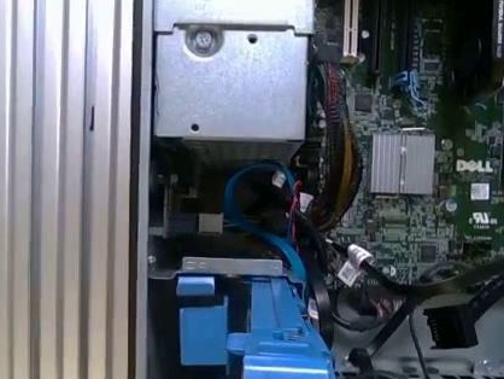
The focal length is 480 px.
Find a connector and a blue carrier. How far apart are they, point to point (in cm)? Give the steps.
Connector: pixel (447, 324), depth ~ 15.6 cm
Blue carrier: pixel (287, 369), depth ~ 11.3 cm
Difference across the image ~ 5.8 cm
Depth difference = 15.6 - 11.3 = 4.3 cm
Distance = sqrt(difference across the image**2 + depth difference**2) = sqrt(5.8**2 + 4.3**2) = 7.2 cm
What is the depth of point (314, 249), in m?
0.269
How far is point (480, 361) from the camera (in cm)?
35.9
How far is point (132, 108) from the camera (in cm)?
36.0
